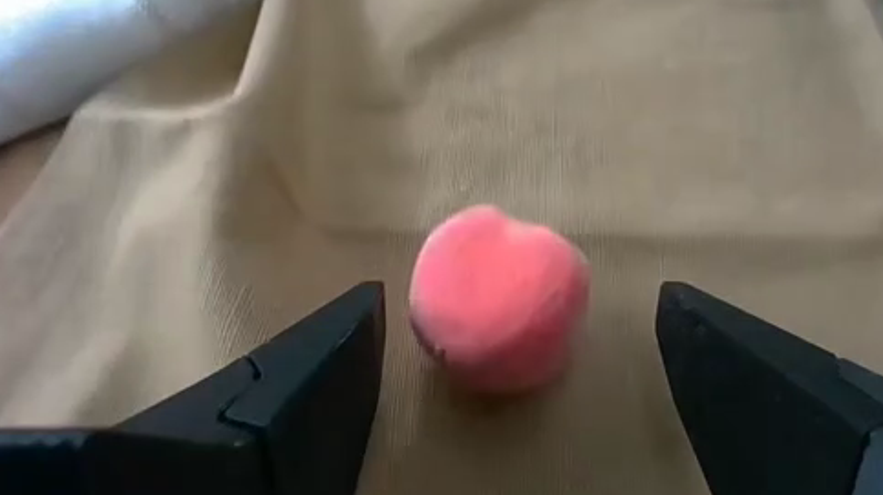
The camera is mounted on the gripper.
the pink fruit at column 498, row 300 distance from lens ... 3.8 inches
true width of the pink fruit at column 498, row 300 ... 1.2 inches
